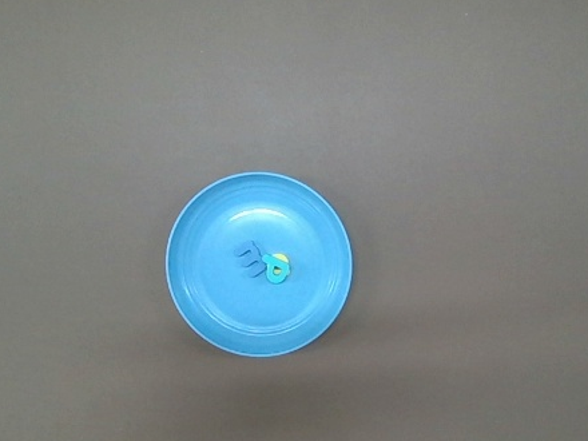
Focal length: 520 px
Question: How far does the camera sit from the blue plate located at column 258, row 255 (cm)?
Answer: Around 56.4 cm.

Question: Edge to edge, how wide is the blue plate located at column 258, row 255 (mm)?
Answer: Around 196 mm.

